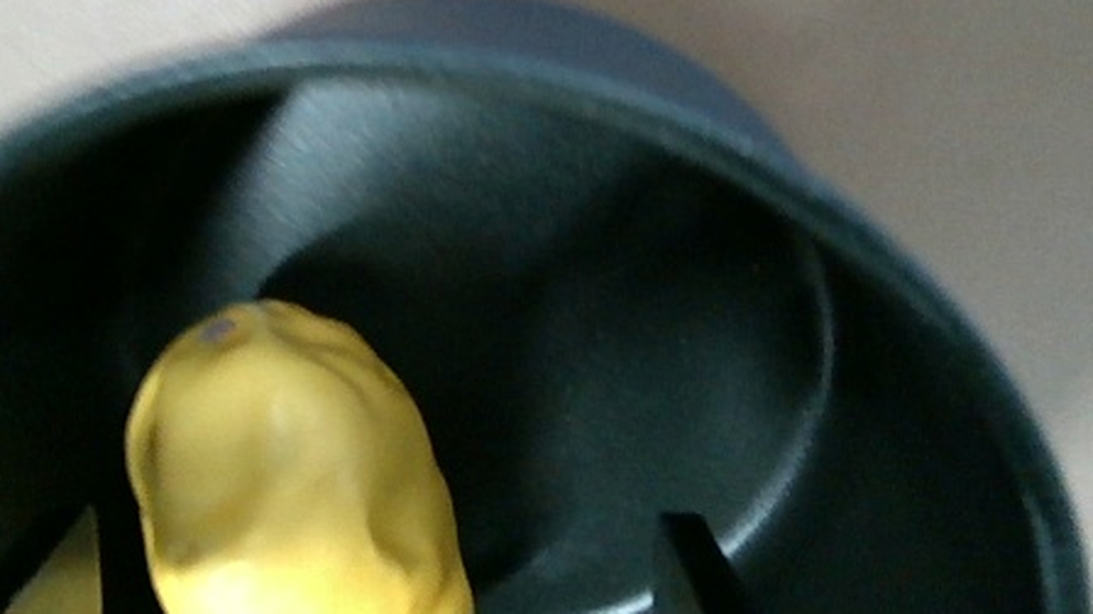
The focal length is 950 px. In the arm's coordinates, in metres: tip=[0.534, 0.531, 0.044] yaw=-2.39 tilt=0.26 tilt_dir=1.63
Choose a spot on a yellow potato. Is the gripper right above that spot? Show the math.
Yellow potato: pixel (282, 468)
Spot straight below the gripper: (386, 534)
Error right in the image ~ -0.013 m
Error up in the image ~ 0.020 m
Image right, in the arm's axes = (cos(yaw), sin(yaw)) = (cos(-2.39), sin(-2.39)) = (-0.731, -0.683)
Image up, in the arm's axes = (-sin(yaw), cos(yaw)) = (0.683, -0.731)
Move = error right * image right + error up * image up = -0.013 * (-0.731, -0.683) + 0.020 * (0.683, -0.731) = (0.023, -0.006) m
Target = tip + move = (0.534, 0.531) + (0.023, -0.006) = (0.557, 0.525) m
Distance to move = sqrt(0.023**2 + (-0.006)**2) = 0.024 m
Lined up (within 0.02 m)? 0.024 >= 0.02, so no
